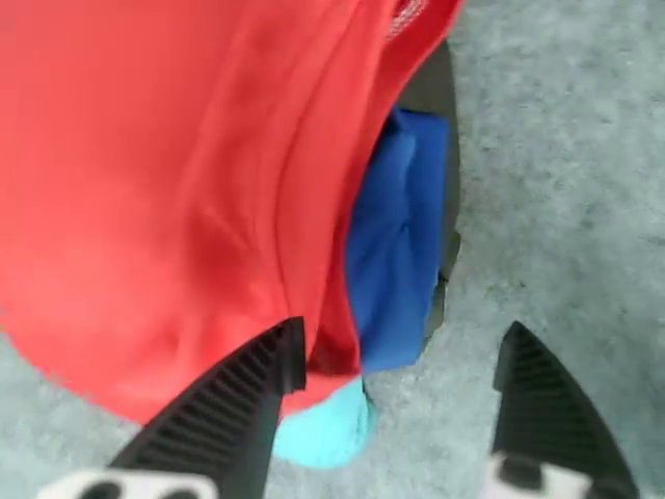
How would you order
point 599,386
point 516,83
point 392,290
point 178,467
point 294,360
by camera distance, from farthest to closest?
1. point 599,386
2. point 516,83
3. point 392,290
4. point 294,360
5. point 178,467

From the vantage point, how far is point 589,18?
7.07 inches

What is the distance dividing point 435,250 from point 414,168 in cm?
2.7

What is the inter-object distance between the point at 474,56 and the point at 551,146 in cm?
4.8

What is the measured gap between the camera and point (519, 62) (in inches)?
7.41

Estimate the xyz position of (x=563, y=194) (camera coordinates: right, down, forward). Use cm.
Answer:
(9.7, -2.3, 19.6)

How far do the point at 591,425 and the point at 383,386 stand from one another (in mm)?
154

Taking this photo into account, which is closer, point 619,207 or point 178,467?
point 178,467

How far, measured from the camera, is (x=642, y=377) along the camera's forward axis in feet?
0.68

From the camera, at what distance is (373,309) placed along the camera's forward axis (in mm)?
149

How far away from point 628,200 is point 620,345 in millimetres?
64

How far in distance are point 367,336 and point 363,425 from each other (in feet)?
0.24

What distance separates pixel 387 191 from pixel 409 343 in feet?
0.16

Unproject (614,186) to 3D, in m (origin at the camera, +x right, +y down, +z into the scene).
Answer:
(0.115, -0.026, 0.191)

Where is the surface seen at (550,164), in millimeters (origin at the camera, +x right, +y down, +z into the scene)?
(91, -35, 194)

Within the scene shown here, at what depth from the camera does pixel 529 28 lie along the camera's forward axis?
0.606 ft

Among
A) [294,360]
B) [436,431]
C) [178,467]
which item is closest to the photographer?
[178,467]

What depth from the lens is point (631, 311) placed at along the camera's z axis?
0.659 feet

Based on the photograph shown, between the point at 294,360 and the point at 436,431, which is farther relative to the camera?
the point at 436,431

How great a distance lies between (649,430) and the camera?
21.0 centimetres

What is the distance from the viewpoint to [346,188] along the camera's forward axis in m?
0.14

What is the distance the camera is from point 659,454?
21.1 cm

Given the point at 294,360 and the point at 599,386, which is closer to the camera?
the point at 294,360
